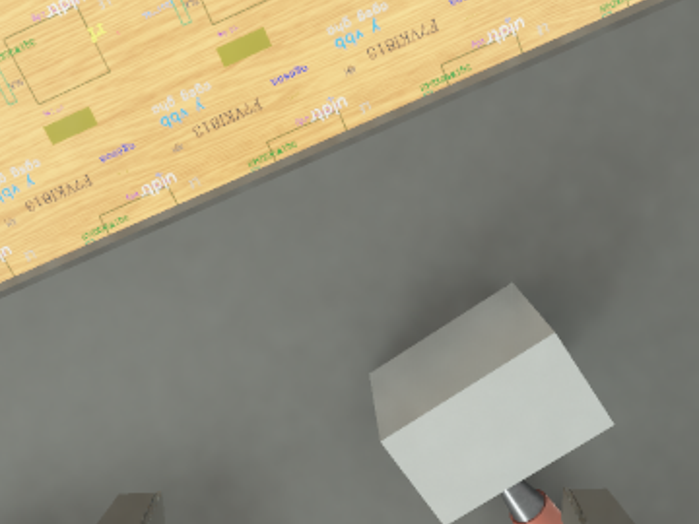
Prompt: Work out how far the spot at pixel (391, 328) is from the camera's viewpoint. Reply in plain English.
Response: In this image, the depth of the spot at pixel (391, 328) is roughly 0.257m.

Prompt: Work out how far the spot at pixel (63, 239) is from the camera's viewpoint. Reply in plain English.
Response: In this image, the depth of the spot at pixel (63, 239) is roughly 1.088m.

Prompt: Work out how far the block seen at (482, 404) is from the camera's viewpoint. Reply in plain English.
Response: In this image, the depth of the block seen at (482, 404) is roughly 0.214m.

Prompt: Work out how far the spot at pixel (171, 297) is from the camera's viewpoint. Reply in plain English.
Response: In this image, the depth of the spot at pixel (171, 297) is roughly 0.251m.

